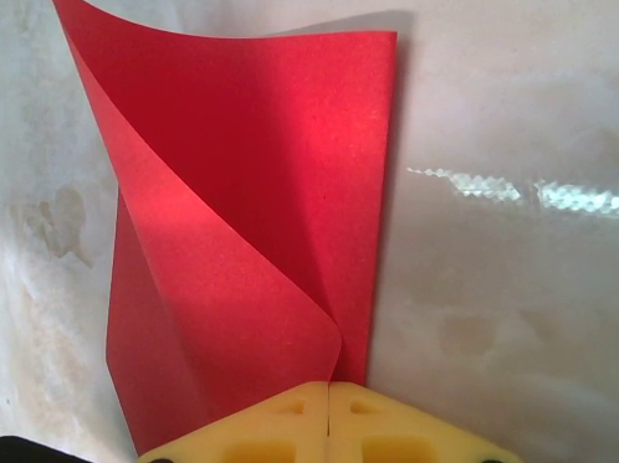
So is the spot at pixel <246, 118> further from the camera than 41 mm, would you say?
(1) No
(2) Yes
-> 2
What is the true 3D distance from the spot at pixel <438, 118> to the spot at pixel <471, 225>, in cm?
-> 1.7 cm
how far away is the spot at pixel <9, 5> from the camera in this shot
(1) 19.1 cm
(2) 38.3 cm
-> 1
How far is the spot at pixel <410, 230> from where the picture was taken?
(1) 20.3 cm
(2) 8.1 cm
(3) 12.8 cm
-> 2
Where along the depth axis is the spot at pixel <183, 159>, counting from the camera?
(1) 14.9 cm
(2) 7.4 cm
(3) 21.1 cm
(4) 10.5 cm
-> 4
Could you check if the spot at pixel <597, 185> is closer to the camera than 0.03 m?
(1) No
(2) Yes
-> 1
